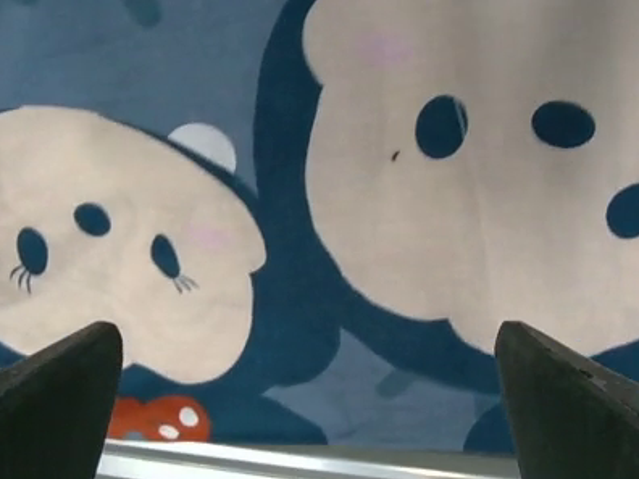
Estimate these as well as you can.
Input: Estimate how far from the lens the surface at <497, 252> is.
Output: Approx. 0.194 m.
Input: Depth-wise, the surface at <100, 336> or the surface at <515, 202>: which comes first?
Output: The surface at <100, 336>.
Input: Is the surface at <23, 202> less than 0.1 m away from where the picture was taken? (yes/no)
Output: No.
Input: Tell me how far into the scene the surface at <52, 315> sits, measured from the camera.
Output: Approx. 0.270 m.
